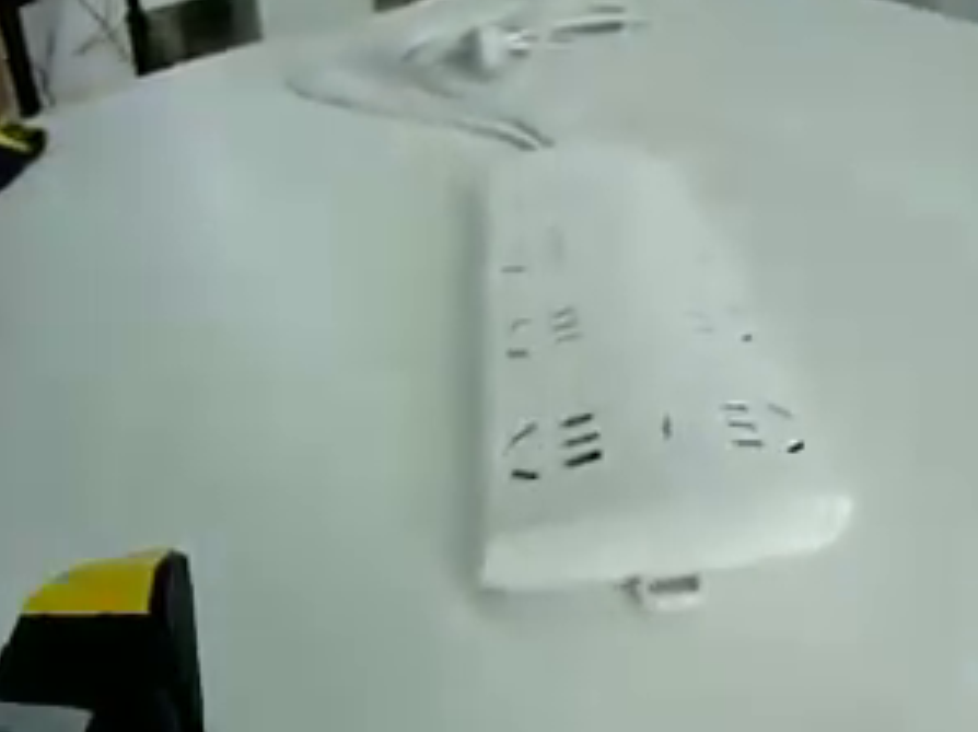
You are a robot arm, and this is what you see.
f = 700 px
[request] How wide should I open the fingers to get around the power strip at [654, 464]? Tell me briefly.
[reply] Approximately 8.5 centimeters.
